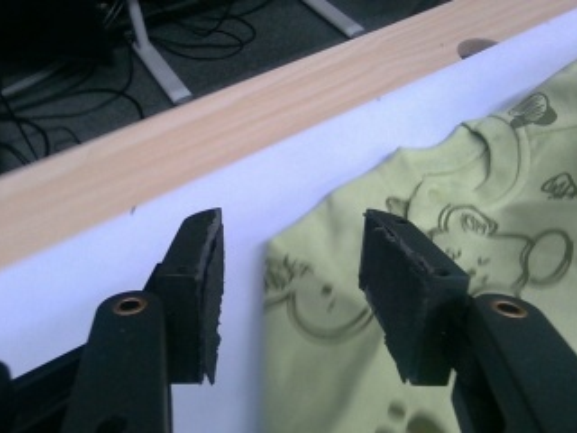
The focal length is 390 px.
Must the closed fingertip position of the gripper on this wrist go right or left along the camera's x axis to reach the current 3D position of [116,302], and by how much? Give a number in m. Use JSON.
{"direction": "left", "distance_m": 0.033}

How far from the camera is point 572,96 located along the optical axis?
25.1cm

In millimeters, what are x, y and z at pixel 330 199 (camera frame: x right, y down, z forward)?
(25, -10, 237)

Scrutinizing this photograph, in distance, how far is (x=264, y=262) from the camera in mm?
220

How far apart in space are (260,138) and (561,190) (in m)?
0.196

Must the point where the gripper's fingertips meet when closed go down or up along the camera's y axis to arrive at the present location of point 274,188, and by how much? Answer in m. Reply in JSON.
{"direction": "up", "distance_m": 0.024}

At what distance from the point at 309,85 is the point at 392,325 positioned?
28.9 cm

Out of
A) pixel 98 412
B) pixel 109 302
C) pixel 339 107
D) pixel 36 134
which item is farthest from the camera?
pixel 36 134

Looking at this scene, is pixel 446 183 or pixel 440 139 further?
pixel 440 139

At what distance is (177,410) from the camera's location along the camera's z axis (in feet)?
0.568

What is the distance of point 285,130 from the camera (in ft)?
1.018

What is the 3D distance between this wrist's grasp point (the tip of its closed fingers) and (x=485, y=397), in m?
0.061

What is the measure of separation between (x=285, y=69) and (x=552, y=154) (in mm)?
217

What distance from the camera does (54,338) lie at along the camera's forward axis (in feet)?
0.619

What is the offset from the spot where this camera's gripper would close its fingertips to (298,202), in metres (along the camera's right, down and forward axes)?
(0.004, -0.015, 0.132)

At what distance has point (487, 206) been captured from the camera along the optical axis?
244 millimetres

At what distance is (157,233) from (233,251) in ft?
0.154

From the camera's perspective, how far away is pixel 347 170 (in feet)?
0.858

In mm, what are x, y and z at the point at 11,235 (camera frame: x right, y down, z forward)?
(-184, 13, 244)

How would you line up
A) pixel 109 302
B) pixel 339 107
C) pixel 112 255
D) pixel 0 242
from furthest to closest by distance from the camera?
1. pixel 339 107
2. pixel 0 242
3. pixel 112 255
4. pixel 109 302

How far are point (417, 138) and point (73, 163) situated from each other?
25.3cm

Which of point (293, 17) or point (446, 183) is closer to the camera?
point (446, 183)

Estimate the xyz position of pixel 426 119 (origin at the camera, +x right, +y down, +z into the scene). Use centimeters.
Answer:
(10.0, -7.0, 29.2)

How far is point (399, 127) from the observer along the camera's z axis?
11.30 inches

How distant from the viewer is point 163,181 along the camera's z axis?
0.276m

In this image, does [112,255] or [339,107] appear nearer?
[112,255]

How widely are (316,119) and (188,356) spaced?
0.882 feet
